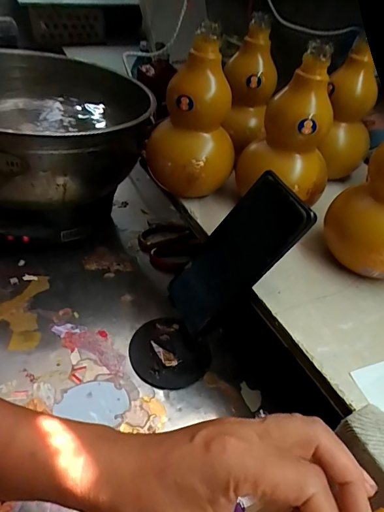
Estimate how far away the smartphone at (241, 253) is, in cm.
36.8
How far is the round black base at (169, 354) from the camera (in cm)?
43.9
